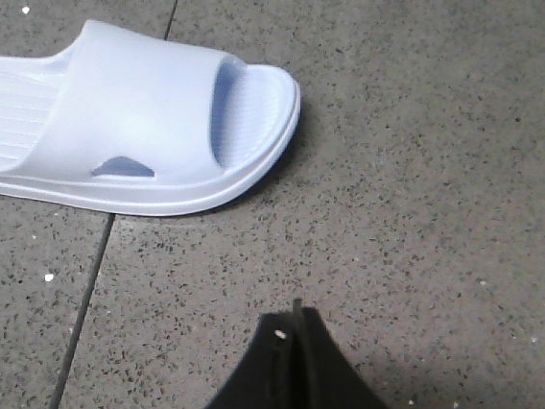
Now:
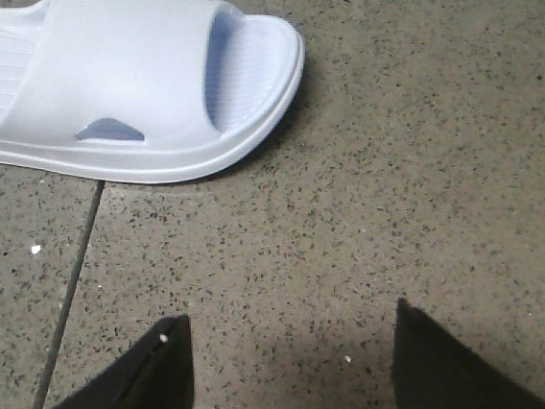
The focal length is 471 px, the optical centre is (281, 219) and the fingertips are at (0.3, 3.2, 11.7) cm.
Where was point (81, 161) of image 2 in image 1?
[94, 196]
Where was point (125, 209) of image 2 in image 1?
[133, 240]
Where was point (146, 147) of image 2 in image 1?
[155, 182]
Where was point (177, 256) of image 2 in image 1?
[181, 284]
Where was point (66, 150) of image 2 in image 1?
[81, 185]
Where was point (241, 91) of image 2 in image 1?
[243, 132]
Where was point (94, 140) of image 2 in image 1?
[108, 176]
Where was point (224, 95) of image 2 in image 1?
[227, 135]
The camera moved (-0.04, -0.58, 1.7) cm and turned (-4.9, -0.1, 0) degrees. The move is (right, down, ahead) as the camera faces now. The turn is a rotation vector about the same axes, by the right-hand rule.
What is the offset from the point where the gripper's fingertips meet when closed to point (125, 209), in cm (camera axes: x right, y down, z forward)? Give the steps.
Same point in image 1: (133, 240)
Lens distortion: small
With the camera's turn undone = (133, 240) rotated by (4.9, 0.1, 0) degrees = (134, 200)
Parallax in x = 134 - 125 = 9 px, too small to triangulate
Depth by eye ≈ 24.1 cm
Right of the camera = (x - centre x) * depth / focal length = (125 - 281) * 24.1 / 471 = -8.0 cm
Down from the camera = (y - centre y) * depth / focal length = (209 - 219) * 24.1 / 471 = -0.5 cm
From the fingertips = (right, down, depth) - fingertips = (-8.0, -0.5, 24.1) - (0.3, 3.2, 11.7) = (-8.3, -3.7, 12.4) cm
If I closed now, would that point be between the fingertips? no
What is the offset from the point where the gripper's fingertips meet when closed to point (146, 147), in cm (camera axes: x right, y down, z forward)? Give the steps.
Same point in image 1: (155, 182)
Lens distortion: small
With the camera's turn undone = (155, 182) rotated by (4.9, 0.1, 0) degrees = (155, 141)
Parallax in x = 155 - 146 = 9 px, too small to triangulate
Depth by eye ≈ 22.9 cm
Right of the camera = (x - centre x) * depth / focal length = (146 - 281) * 22.9 / 471 = -6.6 cm
Down from the camera = (y - centre y) * depth / focal length = (147 - 219) * 22.9 / 471 = -3.5 cm
From the fingertips = (right, down, depth) - fingertips = (-6.6, -3.5, 22.9) - (0.3, 3.2, 11.7) = (-6.9, -6.7, 11.2) cm
If I closed now, would that point be between the fingertips? no
